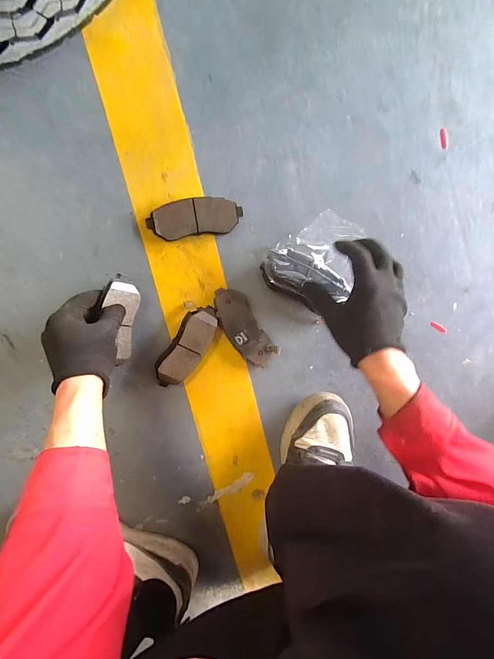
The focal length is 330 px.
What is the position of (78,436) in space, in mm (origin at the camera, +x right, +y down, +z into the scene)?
(-162, 103, 318)

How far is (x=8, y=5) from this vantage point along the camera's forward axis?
317 mm

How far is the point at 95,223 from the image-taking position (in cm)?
45.1

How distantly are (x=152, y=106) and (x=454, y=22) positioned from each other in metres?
0.445

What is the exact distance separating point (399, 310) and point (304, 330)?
15.9 cm

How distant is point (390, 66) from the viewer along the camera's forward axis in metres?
0.469

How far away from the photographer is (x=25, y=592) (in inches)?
9.78

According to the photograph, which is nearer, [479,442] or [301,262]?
[479,442]

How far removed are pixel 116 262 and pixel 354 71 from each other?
430 mm

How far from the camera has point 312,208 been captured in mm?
480

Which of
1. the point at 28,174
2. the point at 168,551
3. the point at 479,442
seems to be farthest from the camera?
the point at 168,551

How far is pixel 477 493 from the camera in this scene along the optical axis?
304 mm

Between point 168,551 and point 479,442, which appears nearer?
point 479,442

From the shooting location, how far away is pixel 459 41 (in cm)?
47.5

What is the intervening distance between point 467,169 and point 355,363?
0.379 meters

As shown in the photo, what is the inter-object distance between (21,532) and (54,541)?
0.030 m

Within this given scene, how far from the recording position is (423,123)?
48.5cm

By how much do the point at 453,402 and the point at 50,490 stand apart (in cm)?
58.5

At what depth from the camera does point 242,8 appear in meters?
0.438

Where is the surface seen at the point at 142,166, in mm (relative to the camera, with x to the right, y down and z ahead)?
(-143, -221, 449)

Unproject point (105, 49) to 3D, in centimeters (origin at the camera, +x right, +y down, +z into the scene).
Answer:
(-18.2, -36.0, 42.5)

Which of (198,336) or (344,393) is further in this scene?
(344,393)

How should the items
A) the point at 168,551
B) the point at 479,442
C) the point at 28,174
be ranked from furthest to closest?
the point at 168,551, the point at 28,174, the point at 479,442
